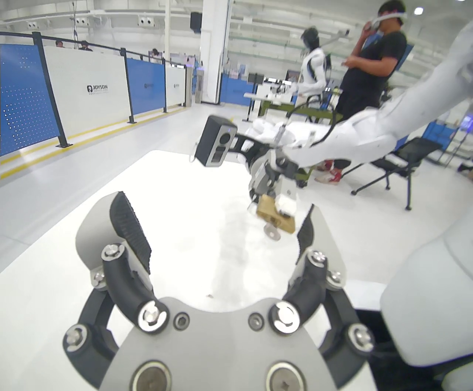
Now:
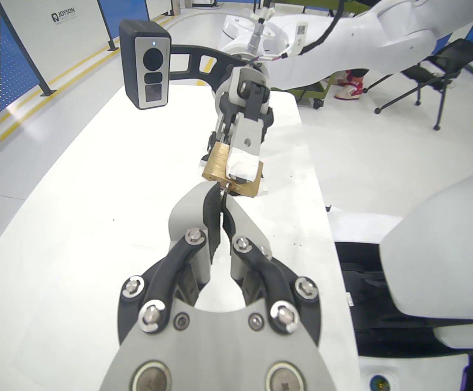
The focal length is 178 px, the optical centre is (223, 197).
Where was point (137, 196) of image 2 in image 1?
[162, 239]
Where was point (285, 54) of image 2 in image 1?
[300, 146]
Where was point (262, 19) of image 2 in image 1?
[284, 125]
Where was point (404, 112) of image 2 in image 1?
[377, 194]
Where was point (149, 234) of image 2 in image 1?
[172, 275]
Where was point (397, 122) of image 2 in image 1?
[372, 203]
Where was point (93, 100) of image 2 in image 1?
[105, 159]
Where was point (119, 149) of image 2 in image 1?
[146, 199]
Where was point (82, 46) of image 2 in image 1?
[106, 115]
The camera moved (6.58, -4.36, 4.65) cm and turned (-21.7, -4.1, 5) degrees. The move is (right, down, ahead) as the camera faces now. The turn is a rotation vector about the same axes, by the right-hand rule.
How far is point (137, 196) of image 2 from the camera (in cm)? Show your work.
Same point in image 1: (162, 239)
Lens distortion: small
Without the rotation = (162, 239) rotated by (21.7, 4.1, -5) degrees = (178, 175)
Disparity in x = 178 - 137 = 41 px
Pixels from centre = 178 - 223 = -45 px
Depth = (focal length * move right - pixels from centre * move ahead) / disparity = (178 * 6.58 - (-45) * 4.65) / 41 = (1171.24 - (-209.25)) / 41 = 1380.49 / 41 = 33.7 cm
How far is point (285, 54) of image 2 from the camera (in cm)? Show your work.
Same point in image 1: (300, 146)
Lens distortion: too large to triangulate
Depth: about 16.8 cm
